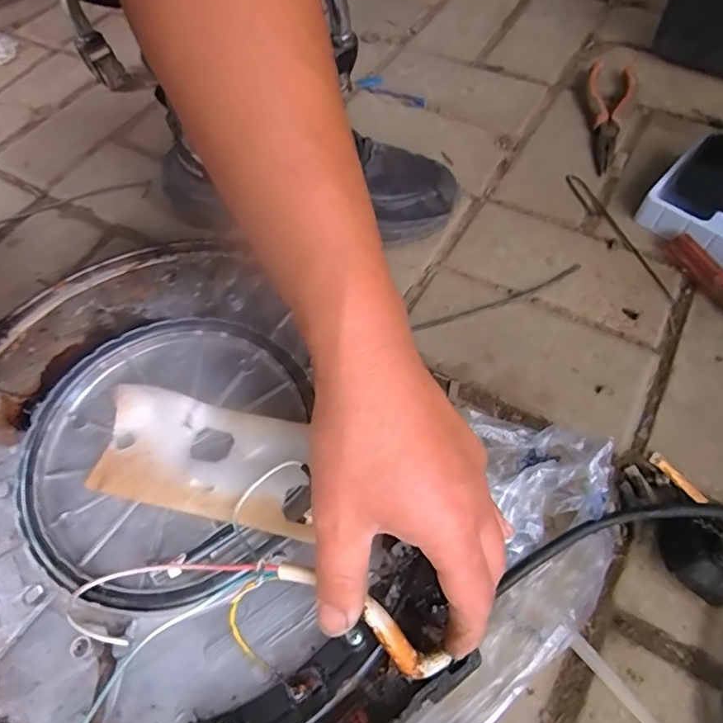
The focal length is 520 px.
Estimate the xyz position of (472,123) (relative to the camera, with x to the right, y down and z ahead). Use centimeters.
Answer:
(12.0, -25.8, 55.6)

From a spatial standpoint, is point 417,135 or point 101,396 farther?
point 417,135

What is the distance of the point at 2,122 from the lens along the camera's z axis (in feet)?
1.98

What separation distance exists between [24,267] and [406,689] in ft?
1.57

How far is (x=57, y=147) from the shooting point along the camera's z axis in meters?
0.58

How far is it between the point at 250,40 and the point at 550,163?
39.7cm

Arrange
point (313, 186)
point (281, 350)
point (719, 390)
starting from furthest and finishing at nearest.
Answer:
point (719, 390) > point (281, 350) > point (313, 186)

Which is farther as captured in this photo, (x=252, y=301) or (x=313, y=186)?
(x=252, y=301)

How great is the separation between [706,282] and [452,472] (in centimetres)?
34.4

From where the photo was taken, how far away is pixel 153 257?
393 mm

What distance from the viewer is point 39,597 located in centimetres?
28.6

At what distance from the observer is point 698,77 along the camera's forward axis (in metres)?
0.55

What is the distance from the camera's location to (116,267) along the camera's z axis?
15.25 inches

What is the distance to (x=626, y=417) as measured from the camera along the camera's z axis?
37.7 cm

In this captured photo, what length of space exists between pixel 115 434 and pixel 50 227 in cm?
29.7

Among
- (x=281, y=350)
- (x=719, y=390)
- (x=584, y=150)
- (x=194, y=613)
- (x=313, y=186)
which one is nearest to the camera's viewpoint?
(x=313, y=186)

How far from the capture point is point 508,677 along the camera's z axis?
10.51 inches

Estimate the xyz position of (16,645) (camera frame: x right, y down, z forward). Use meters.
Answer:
(-0.179, 0.147, 0.275)

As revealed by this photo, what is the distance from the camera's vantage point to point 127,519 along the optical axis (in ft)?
1.01

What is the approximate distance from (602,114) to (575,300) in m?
0.23

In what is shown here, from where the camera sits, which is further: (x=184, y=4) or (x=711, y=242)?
(x=711, y=242)

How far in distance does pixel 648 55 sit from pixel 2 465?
0.73 m

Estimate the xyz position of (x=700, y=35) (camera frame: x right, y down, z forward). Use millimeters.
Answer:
(374, -361, 561)
